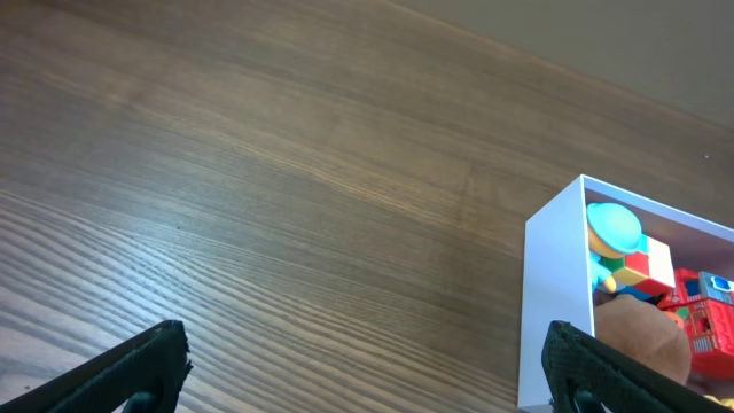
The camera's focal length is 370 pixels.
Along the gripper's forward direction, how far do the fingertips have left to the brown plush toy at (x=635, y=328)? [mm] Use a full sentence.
For the fingertips to be even with the brown plush toy at (x=635, y=328), the arm must advance 145 mm.
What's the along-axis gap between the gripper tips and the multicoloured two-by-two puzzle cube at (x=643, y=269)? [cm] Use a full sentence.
Moving straight along its axis, the tool tip reaches the level of the multicoloured two-by-two puzzle cube at (x=643, y=269) after 21.2 cm.
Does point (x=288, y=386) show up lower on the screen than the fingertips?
Yes.
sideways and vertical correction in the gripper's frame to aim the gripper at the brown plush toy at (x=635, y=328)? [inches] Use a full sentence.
The alignment correction needed for the brown plush toy at (x=635, y=328) in the gripper frame is 8.2 in to the right and 5.4 in down.
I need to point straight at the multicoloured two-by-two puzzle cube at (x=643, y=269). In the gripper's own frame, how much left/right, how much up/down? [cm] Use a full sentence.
To center the multicoloured two-by-two puzzle cube at (x=643, y=269) on the tool axis, the gripper moves 25.6 cm to the right and 13.0 cm down.
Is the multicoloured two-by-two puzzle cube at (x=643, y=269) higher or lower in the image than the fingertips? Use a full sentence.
The multicoloured two-by-two puzzle cube at (x=643, y=269) is higher in the image.
